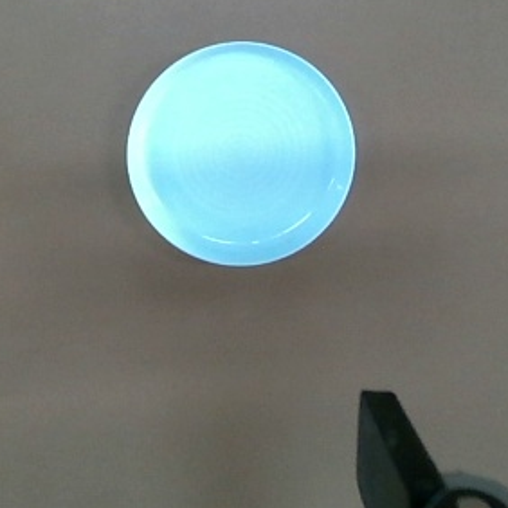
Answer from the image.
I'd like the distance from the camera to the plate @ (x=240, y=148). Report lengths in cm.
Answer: about 58.1 centimeters
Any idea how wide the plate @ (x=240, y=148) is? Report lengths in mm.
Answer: about 186 millimeters
